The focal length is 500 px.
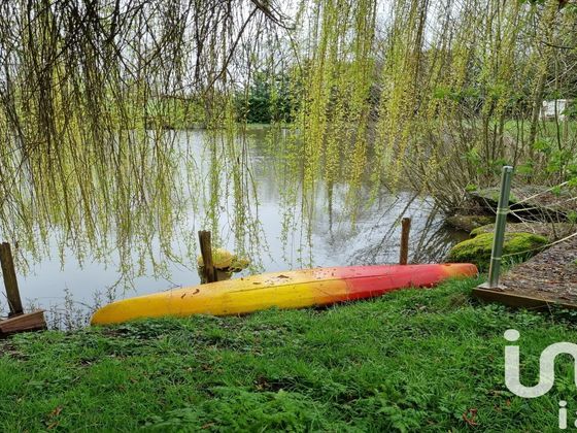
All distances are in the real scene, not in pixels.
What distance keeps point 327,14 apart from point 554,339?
1827 millimetres

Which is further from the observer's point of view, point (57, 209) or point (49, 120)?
point (57, 209)

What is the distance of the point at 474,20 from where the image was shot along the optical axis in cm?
221

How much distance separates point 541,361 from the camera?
2187mm

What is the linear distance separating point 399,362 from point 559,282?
5.04 feet

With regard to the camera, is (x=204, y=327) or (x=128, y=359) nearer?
(x=128, y=359)

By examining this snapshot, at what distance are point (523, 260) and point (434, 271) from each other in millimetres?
815

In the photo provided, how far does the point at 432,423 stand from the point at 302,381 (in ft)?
1.86

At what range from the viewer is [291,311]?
3.96 metres

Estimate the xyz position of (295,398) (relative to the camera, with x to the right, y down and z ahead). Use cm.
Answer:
(2, 70, 191)

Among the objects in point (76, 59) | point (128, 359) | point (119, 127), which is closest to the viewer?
point (76, 59)

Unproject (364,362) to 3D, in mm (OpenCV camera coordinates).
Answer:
(349, 677, 2339)

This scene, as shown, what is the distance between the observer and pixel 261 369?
89.6 inches

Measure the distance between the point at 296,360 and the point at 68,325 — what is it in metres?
2.83

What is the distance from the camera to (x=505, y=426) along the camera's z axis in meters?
1.76

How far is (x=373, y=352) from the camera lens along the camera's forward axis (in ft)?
8.13

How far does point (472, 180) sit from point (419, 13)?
5842 mm

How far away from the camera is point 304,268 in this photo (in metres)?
5.28

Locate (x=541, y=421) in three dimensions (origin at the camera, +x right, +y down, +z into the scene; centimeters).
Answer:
(87, 70, 178)

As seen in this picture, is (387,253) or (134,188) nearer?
(134,188)

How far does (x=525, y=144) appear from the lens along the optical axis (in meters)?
6.68

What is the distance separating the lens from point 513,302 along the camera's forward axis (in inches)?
118

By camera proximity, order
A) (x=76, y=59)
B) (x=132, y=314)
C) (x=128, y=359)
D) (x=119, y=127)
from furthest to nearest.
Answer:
(x=132, y=314) > (x=128, y=359) > (x=119, y=127) > (x=76, y=59)
